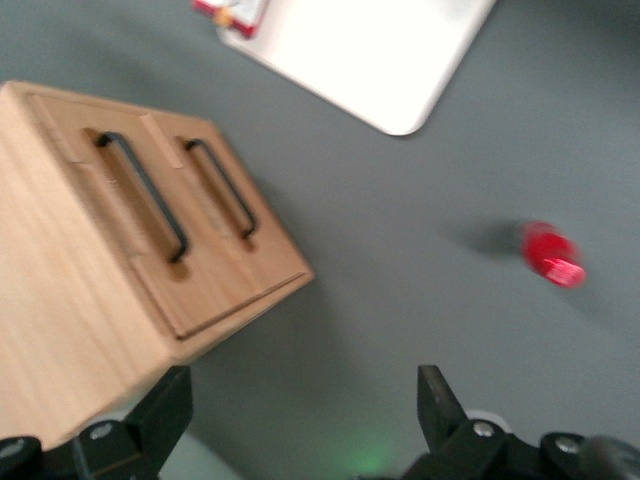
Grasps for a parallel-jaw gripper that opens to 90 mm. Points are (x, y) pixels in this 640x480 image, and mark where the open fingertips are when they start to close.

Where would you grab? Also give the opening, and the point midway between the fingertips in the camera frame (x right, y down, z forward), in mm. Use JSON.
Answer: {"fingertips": [[518, 252], [599, 265]], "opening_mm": 79, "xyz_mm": [258, 20, 423]}

